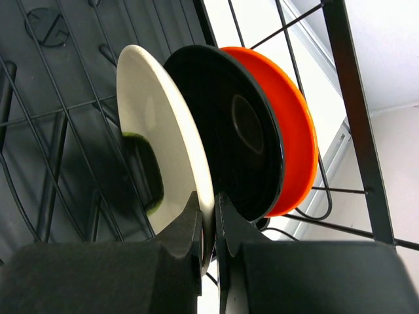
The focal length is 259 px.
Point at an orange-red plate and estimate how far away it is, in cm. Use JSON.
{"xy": [298, 131], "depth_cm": 17.8}
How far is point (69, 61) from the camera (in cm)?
24.0
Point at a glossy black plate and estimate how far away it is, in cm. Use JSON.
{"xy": [226, 124], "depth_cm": 18.9}
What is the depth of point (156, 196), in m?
0.220
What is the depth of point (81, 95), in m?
0.244
